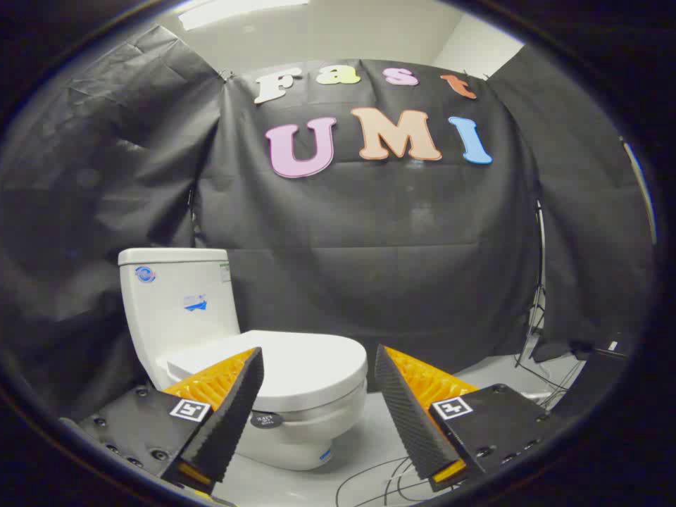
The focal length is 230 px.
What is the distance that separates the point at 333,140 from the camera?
2.689 feet

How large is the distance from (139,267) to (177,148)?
23.98 inches

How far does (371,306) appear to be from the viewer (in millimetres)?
826

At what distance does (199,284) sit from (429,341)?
860 millimetres

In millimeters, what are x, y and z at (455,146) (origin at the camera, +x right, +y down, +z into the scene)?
(508, -527, 798)

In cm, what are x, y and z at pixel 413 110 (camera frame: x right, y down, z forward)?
(34.7, -73.5, 79.8)

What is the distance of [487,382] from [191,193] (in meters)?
1.615

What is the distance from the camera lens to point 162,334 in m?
0.411

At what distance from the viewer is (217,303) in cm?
60.7

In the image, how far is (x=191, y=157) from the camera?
0.740 metres

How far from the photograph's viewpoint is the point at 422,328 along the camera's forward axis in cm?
81.5

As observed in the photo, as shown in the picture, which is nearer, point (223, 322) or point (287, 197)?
point (223, 322)

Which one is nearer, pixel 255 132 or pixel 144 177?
pixel 144 177

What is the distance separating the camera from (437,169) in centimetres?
80.2

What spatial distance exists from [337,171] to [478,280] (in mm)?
732

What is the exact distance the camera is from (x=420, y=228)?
80.7cm
